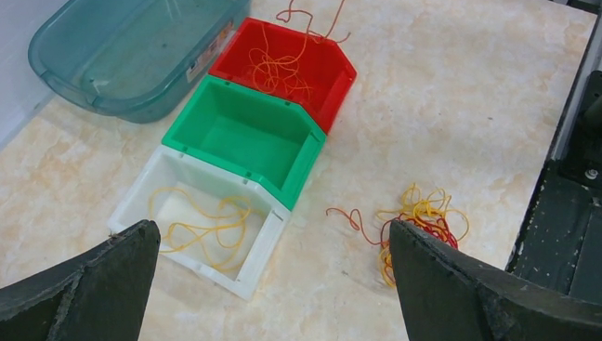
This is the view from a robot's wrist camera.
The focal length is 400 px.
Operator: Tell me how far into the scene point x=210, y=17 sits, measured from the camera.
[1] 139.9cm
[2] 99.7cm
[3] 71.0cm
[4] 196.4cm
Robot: [3]
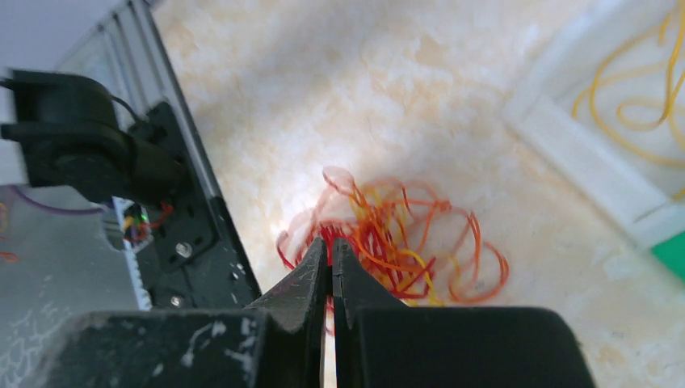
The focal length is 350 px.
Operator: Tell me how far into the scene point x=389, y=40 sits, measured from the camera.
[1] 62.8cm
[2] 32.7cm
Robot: [2]
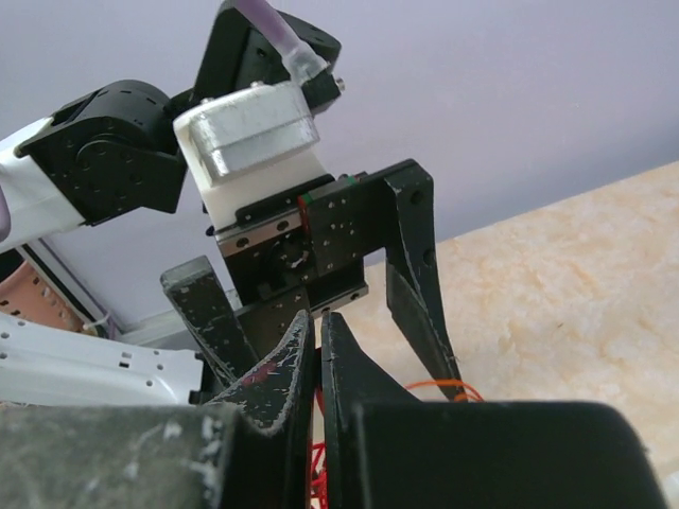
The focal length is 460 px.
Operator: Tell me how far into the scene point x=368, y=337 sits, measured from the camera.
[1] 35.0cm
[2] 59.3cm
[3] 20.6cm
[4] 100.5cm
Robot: [2]
